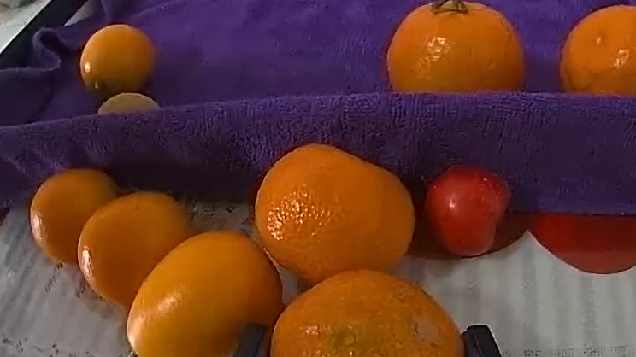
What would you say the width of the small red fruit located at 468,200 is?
2 cm

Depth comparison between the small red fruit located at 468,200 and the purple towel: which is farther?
the purple towel

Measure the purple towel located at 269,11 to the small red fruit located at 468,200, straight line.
16 cm

